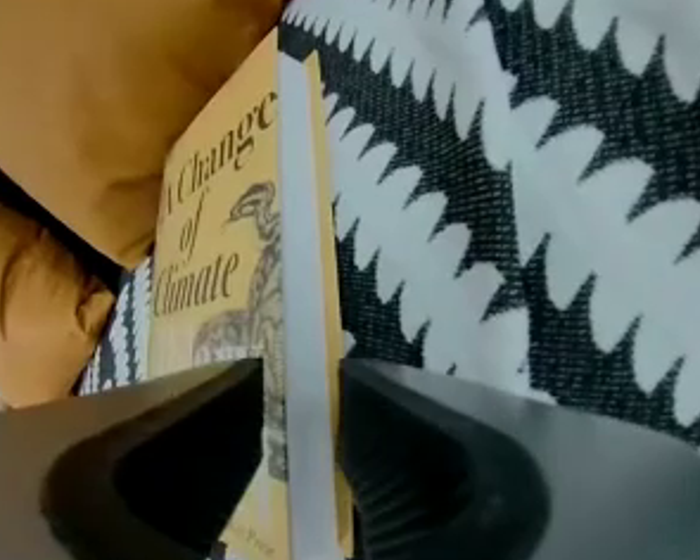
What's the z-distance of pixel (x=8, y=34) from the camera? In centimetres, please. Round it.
I'd estimate 19 cm.
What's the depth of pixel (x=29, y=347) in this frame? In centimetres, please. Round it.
Maybe 41 cm.
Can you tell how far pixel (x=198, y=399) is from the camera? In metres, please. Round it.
Its depth is about 0.08 m.
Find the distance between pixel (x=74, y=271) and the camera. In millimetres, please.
Looks like 412 mm.
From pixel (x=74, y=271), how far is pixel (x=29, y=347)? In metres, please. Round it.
The distance is about 0.14 m.
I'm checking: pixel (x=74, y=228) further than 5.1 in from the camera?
yes
